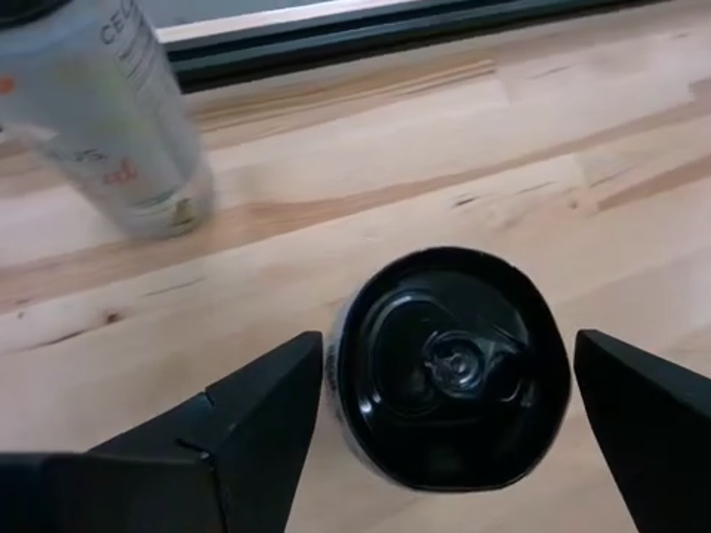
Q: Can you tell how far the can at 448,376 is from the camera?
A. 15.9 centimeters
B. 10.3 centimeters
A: B.
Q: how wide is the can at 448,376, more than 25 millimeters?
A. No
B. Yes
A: B.
